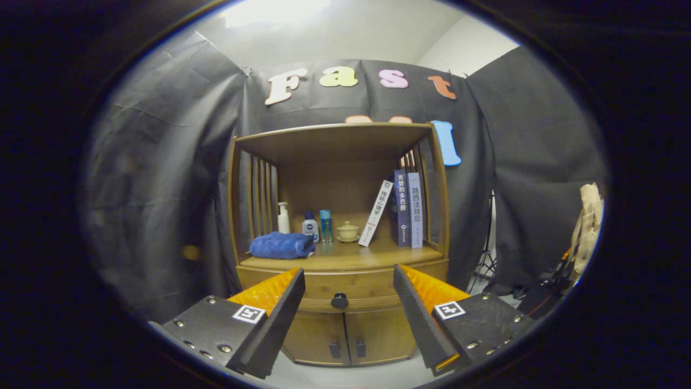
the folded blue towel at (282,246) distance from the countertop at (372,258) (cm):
24.2
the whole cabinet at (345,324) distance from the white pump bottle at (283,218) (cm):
46.9
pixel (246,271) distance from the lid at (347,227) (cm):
38.1
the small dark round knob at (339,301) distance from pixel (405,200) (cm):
37.0
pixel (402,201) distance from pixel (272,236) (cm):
41.1
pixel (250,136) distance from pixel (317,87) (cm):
71.1
